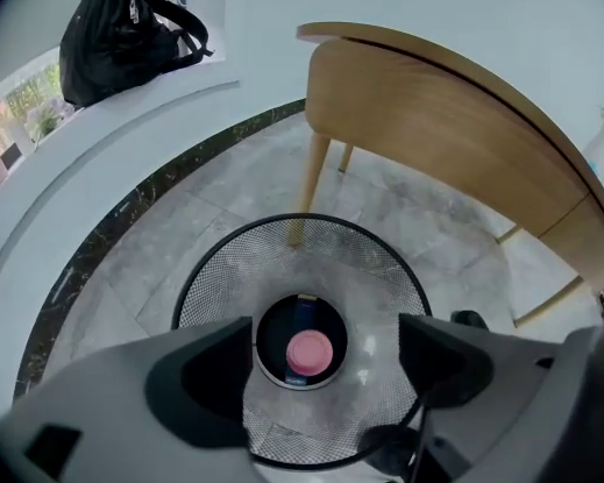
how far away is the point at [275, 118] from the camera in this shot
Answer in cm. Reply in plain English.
The point at [275, 118] is at a depth of 94cm.

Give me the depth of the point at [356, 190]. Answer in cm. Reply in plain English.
The distance from the camera to the point at [356, 190] is 64cm.

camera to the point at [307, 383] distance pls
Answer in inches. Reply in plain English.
The range from the camera to the point at [307, 383] is 12in.

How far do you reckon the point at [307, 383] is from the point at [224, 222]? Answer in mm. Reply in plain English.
The point at [307, 383] and the point at [224, 222] sit about 476mm from each other.

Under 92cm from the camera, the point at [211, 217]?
Yep

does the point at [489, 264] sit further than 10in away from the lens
Yep

